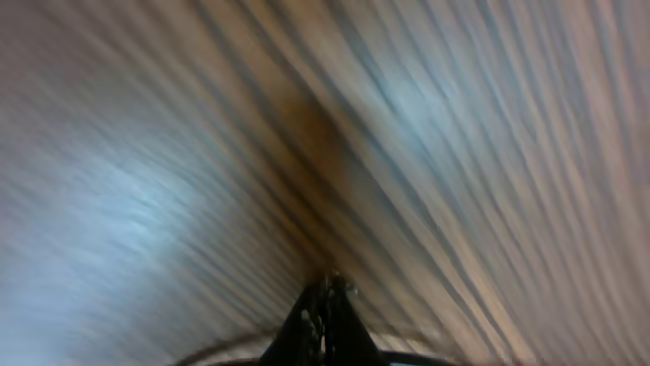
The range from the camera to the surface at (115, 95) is 2.7 inches.
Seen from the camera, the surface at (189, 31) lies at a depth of 2.6 inches.
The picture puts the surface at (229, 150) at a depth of 3.0 inches.
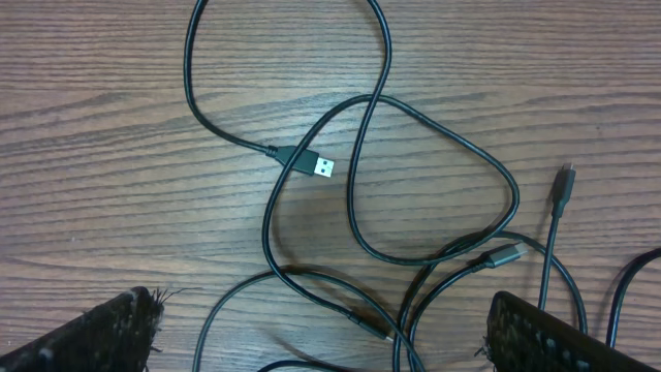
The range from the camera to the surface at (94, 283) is 9.7 inches.
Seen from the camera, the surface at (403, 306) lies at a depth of 9.6 inches.
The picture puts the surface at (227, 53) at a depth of 9.3 inches.
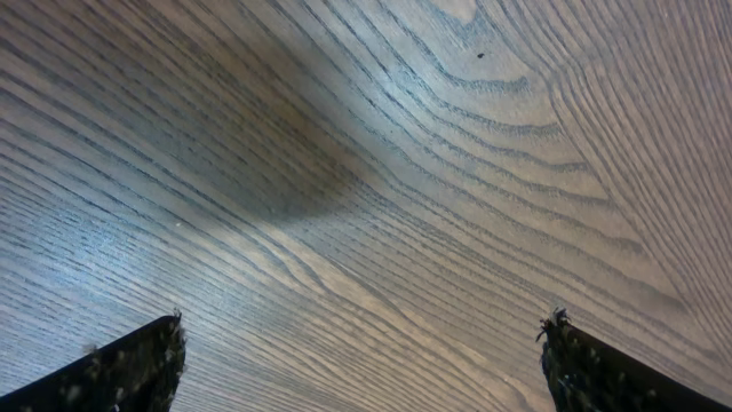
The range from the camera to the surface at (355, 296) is 7.6 inches.
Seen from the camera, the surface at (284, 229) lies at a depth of 6.6 inches.
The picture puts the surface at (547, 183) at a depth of 7.5 inches.
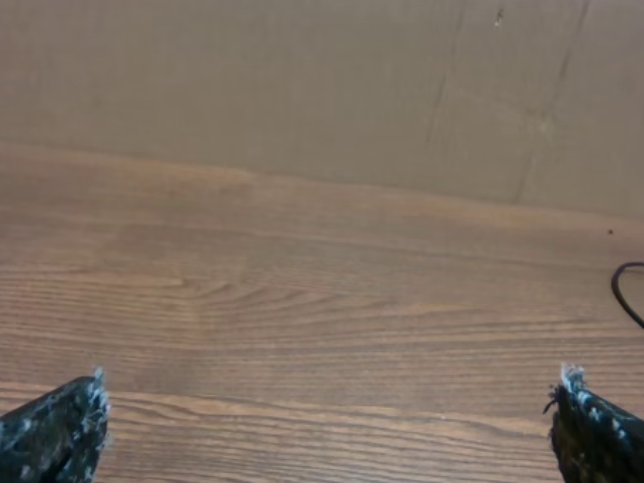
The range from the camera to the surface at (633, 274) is 19.9 inches.
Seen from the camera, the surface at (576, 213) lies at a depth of 24.9 inches.
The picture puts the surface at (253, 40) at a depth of 21.3 inches.
